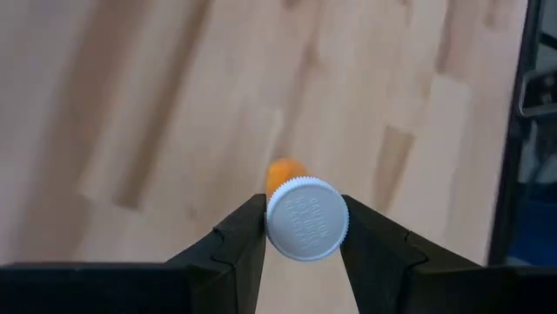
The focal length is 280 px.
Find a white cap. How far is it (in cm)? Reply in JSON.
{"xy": [306, 206], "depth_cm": 8.9}
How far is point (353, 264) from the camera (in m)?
0.09
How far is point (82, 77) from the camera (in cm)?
22.2
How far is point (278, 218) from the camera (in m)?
0.09
